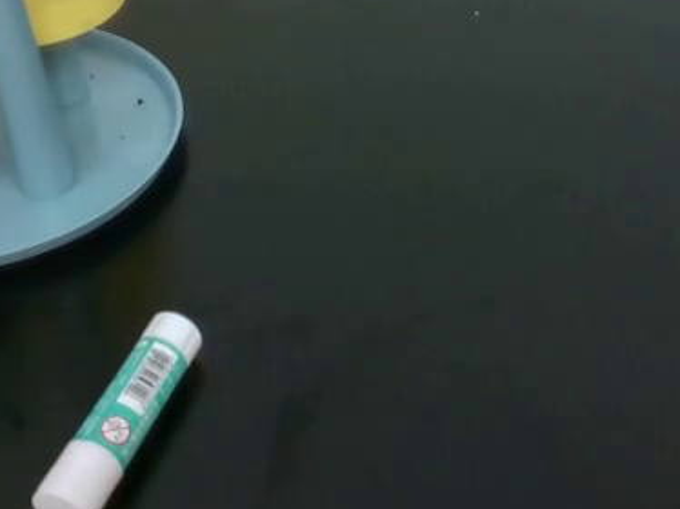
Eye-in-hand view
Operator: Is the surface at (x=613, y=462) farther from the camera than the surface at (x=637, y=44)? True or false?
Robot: False.
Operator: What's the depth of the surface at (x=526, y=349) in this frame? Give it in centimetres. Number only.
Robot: 39.9
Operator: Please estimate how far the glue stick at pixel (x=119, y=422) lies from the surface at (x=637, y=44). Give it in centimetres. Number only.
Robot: 33.5
